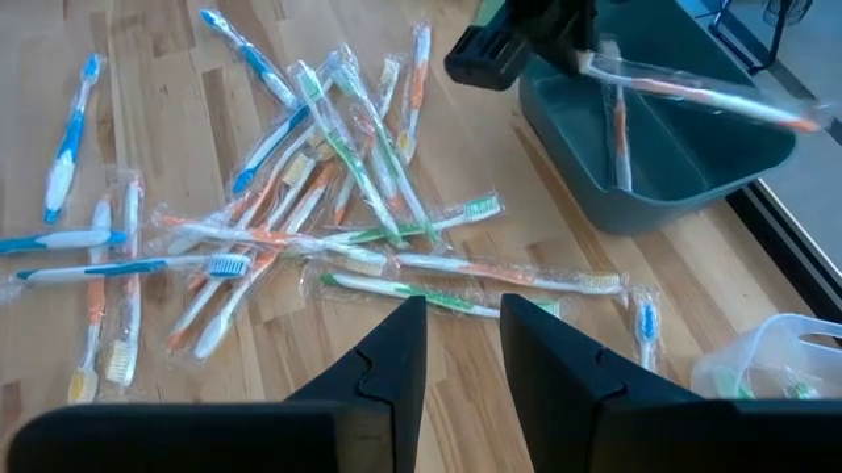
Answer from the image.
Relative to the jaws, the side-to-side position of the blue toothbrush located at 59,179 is 33 cm left.
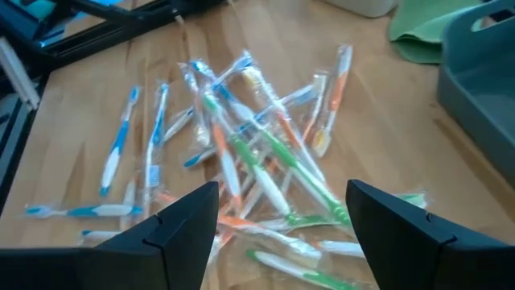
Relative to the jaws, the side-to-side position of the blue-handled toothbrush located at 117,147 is 22 cm left.
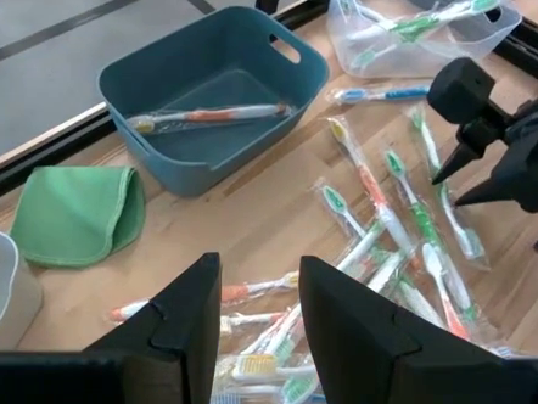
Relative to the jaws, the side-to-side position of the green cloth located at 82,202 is 14 cm left.
